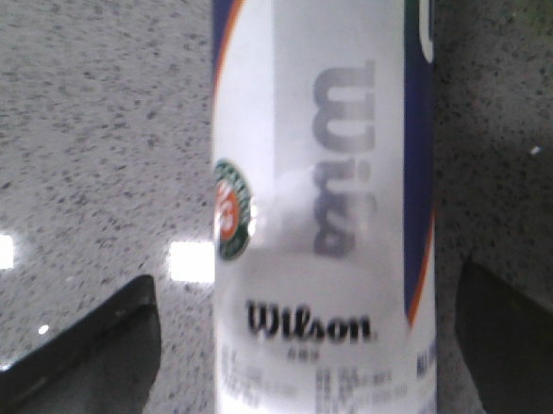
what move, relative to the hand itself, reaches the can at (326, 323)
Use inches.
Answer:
0.2 inches right, 0.4 inches down and 0.2 inches forward.
